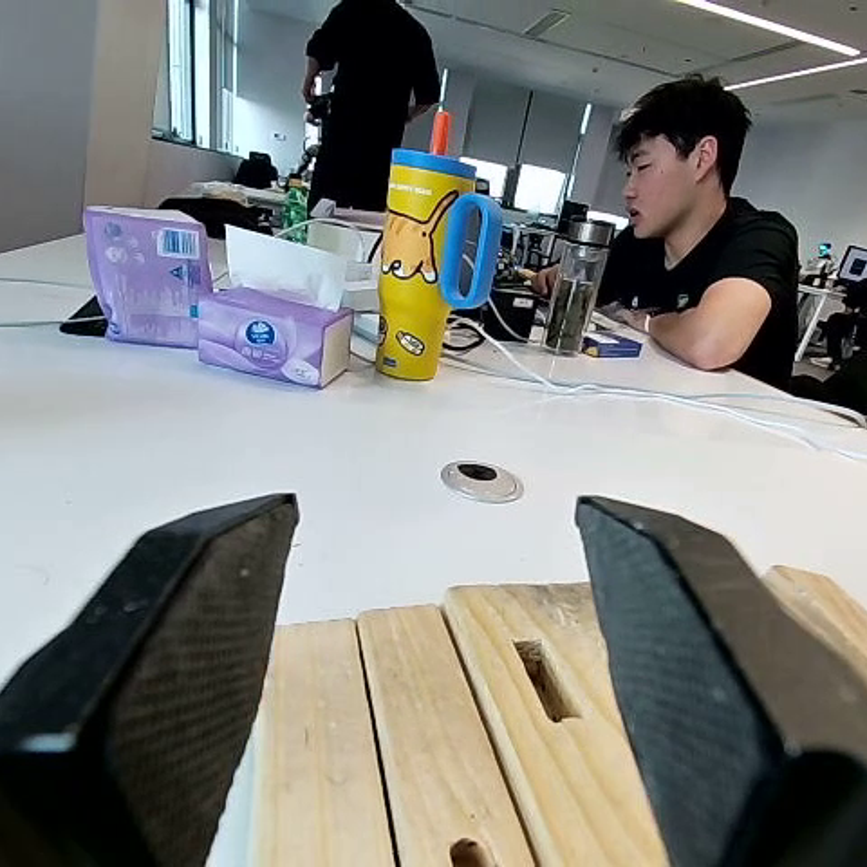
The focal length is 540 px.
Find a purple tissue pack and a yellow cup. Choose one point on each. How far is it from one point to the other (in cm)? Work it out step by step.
Purple tissue pack: at (149, 253), depth ~ 48.8 cm
Yellow cup: at (432, 199), depth ~ 49.7 cm
Difference in the image plane ~ 25.8 cm
Depth difference = 49.7 - 48.8 = 0.9 cm
Straight-line distance = sqrt(difference in the image plane**2 + depth difference**2) = sqrt(25.8**2 + 0.9**2) = 25.8 cm
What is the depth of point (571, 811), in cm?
15.1
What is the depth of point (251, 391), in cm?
46.8
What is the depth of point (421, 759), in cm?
16.0
